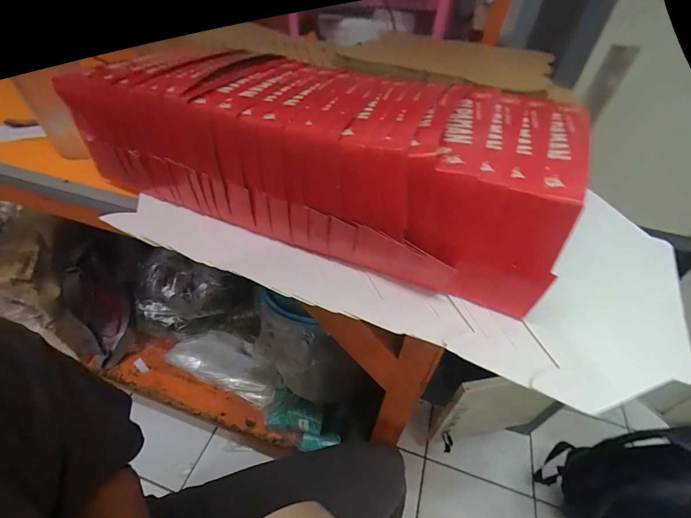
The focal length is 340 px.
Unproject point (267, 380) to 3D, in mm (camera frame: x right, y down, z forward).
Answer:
(-182, 286, 810)

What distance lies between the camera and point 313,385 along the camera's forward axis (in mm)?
692

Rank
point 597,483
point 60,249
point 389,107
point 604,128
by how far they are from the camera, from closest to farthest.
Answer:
point 389,107 < point 604,128 < point 597,483 < point 60,249

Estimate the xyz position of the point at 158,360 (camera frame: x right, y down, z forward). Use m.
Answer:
(-0.476, 0.259, 0.877)

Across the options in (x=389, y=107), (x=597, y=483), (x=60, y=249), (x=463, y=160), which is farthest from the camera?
(x=60, y=249)

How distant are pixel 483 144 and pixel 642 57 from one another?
345 mm

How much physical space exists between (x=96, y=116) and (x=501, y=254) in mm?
395

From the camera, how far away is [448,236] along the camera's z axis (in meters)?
0.258

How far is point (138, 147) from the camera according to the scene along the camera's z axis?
348mm

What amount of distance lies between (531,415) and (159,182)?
999mm

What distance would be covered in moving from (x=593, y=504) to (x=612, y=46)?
843mm

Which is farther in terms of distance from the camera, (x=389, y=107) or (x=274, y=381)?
(x=274, y=381)

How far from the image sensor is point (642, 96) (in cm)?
45.2

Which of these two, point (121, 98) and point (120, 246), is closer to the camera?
point (121, 98)

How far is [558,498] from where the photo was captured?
90.2 centimetres

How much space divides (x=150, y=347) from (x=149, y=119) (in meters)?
0.767

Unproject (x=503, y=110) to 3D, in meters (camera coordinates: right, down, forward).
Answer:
(0.134, -0.126, 0.292)

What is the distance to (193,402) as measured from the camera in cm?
84.4

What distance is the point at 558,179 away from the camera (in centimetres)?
22.1

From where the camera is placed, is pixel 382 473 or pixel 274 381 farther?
pixel 274 381

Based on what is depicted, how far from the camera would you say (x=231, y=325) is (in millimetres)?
888

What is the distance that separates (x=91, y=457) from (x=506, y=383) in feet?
2.353

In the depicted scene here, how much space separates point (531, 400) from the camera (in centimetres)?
82.4
